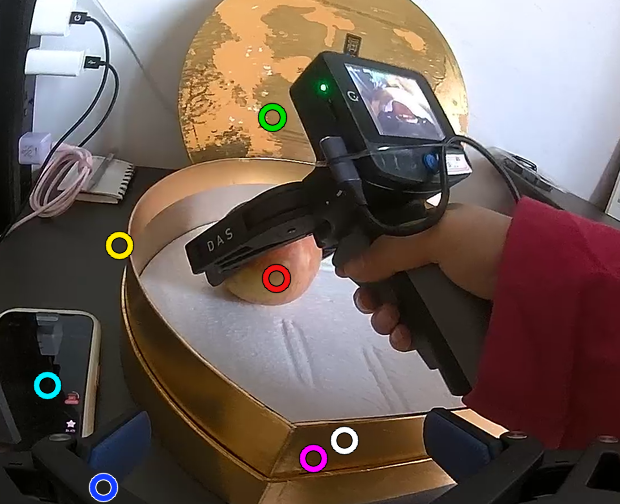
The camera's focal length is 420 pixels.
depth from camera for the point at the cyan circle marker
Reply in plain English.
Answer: It's about 209 mm away.
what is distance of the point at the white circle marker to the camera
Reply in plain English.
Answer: Depth: 169 mm.
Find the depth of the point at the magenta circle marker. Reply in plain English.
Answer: Estimated at 172 mm.
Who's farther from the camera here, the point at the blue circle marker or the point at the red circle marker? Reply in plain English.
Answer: The point at the red circle marker is farther.
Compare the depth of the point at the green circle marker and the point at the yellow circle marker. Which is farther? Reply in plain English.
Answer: The point at the green circle marker.
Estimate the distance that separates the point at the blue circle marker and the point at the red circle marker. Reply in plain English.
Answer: About 236 mm apart.
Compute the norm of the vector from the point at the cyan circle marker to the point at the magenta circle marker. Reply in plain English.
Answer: 165 mm or so.
